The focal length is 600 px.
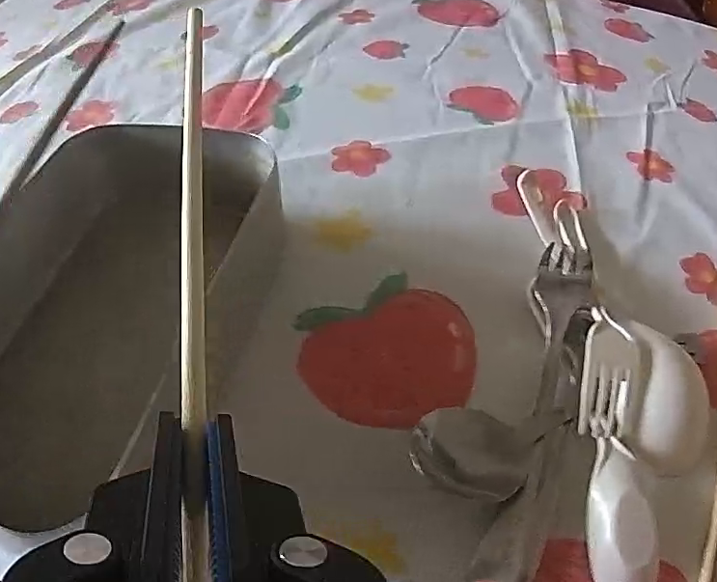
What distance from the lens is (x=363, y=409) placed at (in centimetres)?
24.0

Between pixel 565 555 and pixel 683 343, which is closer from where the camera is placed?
pixel 565 555

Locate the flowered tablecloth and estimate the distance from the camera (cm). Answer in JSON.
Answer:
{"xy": [390, 177], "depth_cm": 33.9}

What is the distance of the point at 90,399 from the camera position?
0.782 feet

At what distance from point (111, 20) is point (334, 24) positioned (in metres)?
0.237

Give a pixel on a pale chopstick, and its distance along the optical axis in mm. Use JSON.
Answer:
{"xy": [191, 215], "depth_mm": 170}

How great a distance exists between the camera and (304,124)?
0.376 meters

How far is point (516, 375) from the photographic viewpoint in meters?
0.251

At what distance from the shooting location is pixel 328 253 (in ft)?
0.979

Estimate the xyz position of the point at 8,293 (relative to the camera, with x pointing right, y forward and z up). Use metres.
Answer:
(-0.168, 0.251, -0.002)

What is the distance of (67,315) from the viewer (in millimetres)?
269

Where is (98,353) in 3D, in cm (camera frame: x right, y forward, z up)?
(-11.9, 25.5, -3.0)

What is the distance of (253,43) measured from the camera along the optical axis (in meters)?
0.462

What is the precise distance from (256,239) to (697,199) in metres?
0.277

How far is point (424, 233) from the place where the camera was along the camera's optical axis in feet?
1.010

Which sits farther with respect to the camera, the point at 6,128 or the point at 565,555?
the point at 6,128

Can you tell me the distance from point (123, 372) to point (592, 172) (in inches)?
11.44

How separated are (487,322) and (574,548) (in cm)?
10.9

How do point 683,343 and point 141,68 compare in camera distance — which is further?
point 141,68
